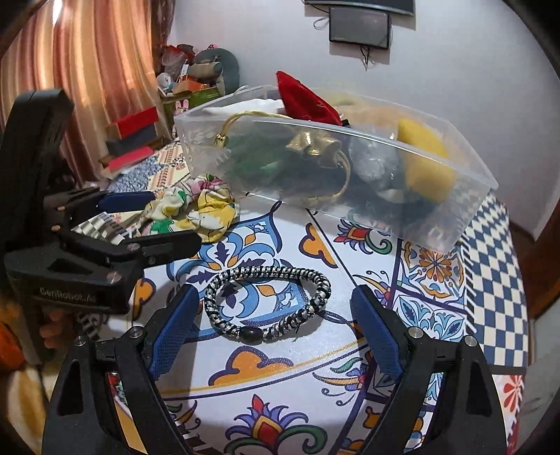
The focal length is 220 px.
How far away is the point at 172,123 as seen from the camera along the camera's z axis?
1.494 metres

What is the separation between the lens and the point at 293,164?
15.2 cm

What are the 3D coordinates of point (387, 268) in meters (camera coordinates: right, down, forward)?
(0.077, 0.025, 0.131)

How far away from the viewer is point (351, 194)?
14.5 cm

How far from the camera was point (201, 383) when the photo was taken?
0.087 meters

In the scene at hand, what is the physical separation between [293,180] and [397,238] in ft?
0.305

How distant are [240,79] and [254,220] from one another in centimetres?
186.4

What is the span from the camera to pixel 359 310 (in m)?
0.097

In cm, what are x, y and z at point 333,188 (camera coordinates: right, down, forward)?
(4.3, -3.2, 15.0)

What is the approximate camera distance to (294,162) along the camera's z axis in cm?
15.0

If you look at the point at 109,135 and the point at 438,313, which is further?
the point at 109,135

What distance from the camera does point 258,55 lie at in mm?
1285

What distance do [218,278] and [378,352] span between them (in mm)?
98

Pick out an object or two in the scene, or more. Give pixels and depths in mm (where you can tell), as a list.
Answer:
- black-and-white braided hair tie [267,302]
- table [490,245]
- box [350,168]: 130 mm
- curtain [87,70]
- scrunchie [199,209]: 168 mm

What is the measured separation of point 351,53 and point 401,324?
1640mm

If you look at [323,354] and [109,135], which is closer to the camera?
[323,354]

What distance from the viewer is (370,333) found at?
0.083 m

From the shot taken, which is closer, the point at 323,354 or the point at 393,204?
the point at 323,354
